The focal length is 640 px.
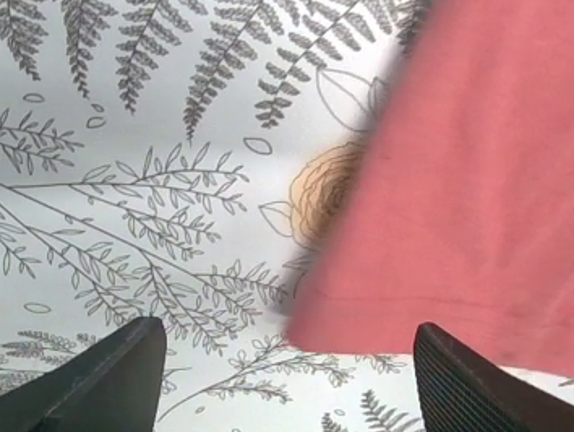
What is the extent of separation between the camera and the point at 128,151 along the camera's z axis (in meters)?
0.18

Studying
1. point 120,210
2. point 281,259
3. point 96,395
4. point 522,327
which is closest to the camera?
point 96,395

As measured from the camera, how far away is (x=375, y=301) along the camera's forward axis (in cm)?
21.7

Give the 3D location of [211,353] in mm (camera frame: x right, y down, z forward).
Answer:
(-27, 50, 228)

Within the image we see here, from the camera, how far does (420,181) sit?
0.674 ft

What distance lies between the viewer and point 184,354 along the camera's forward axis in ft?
0.74

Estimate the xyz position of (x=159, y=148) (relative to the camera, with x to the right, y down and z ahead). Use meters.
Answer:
(-0.036, -0.019, 0.184)

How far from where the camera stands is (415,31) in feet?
0.59

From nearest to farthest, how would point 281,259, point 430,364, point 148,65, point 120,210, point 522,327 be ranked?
point 430,364 < point 148,65 < point 120,210 < point 281,259 < point 522,327

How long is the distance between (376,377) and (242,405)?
0.06 m

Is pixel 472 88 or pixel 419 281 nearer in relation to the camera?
pixel 472 88

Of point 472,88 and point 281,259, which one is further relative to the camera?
point 281,259

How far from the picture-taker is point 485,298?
23.9 centimetres

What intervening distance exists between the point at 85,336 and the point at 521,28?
0.17 metres

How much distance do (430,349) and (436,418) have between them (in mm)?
14

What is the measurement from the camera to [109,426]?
10.8cm

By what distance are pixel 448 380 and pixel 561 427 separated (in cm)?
3.2

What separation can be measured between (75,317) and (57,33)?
93mm

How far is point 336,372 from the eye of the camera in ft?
0.81

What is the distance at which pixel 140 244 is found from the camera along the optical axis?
0.20 metres

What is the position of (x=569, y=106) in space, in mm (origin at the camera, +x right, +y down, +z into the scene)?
(89, -34, 200)

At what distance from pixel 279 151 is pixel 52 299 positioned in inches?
3.45

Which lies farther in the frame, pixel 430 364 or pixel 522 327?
pixel 522 327
